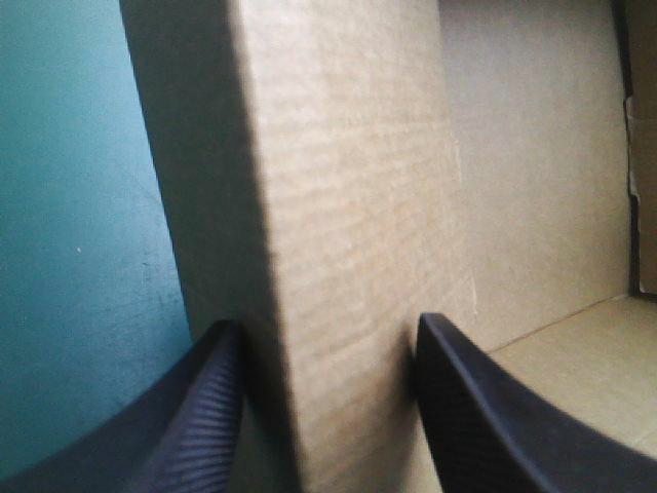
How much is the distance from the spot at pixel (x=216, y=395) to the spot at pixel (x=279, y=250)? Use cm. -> 2.9 cm
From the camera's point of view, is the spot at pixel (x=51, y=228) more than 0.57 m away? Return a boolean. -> false
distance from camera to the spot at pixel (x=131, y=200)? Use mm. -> 356 mm
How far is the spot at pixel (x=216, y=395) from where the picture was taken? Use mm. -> 94 mm
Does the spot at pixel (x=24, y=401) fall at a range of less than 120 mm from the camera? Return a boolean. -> false
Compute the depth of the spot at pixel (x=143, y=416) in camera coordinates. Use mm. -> 78 mm
